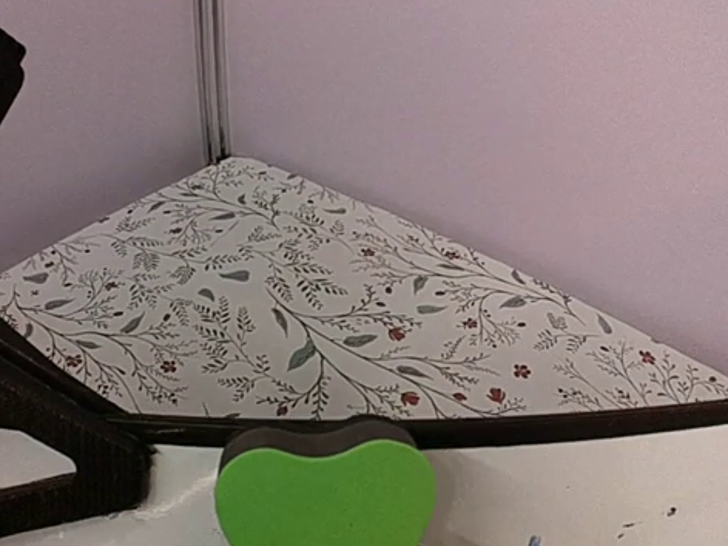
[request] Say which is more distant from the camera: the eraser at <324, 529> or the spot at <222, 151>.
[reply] the spot at <222, 151>
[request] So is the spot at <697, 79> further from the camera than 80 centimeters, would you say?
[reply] no
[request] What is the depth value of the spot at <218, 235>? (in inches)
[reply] 22.7 inches
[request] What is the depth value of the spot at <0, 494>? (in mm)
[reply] 92 millimeters
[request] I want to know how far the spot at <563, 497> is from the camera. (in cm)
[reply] 10.8 centimeters
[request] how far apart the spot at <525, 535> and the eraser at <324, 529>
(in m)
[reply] 0.056 meters
